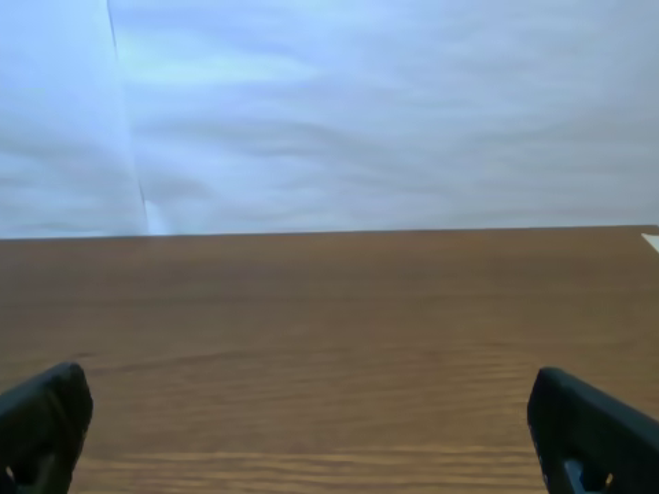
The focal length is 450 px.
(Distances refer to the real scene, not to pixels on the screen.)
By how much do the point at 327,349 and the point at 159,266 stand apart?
27.8cm

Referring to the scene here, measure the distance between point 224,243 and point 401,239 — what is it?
26.6 cm

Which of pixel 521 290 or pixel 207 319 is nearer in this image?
pixel 207 319

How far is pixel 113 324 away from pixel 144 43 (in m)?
0.347

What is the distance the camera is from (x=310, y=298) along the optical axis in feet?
1.804

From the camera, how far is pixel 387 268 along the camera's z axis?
0.614 meters

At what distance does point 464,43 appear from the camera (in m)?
0.575

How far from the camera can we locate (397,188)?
675mm

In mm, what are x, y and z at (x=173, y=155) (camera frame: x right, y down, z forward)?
(-220, -129, 625)

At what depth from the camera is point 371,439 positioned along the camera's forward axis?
1.229ft

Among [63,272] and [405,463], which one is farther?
[63,272]

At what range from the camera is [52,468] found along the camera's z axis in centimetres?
8.4

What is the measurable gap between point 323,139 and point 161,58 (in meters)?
0.233

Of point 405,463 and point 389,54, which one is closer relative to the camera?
point 405,463

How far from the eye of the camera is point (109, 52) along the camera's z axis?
551 mm

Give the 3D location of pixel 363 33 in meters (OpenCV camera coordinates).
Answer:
(0.041, -0.265, 0.561)

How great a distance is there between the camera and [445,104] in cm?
61.5
